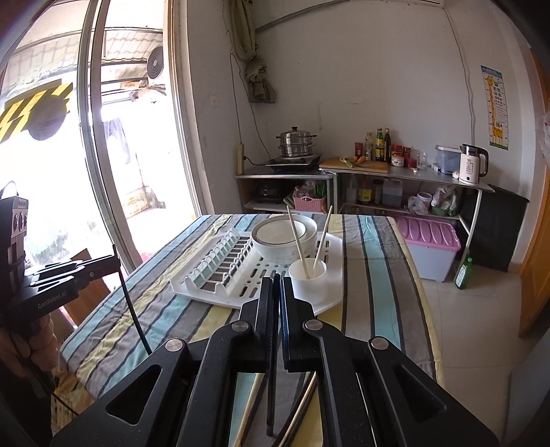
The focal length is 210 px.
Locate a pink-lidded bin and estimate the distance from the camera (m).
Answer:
(429, 248), 1.081 m

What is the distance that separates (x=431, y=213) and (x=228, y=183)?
1.552 m

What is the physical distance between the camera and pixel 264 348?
0.070m

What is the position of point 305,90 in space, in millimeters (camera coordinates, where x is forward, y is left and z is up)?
(1463, -262, 1163)

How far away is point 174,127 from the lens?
121.3cm

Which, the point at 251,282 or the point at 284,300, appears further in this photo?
the point at 251,282

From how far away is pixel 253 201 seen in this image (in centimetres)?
172.5

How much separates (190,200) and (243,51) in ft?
4.301

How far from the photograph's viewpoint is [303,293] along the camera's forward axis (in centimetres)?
35.3

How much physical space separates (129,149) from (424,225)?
340.5 cm

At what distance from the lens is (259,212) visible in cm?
181.2

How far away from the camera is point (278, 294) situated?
114 mm

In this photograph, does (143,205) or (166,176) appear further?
(143,205)

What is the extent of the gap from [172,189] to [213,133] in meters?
1.840

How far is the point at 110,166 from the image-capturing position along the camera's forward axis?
2.693 ft

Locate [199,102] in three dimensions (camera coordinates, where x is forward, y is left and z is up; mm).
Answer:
(1151, 484, 840)

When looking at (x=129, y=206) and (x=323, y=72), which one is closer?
(x=323, y=72)

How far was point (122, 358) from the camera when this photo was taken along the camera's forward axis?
0.884 feet
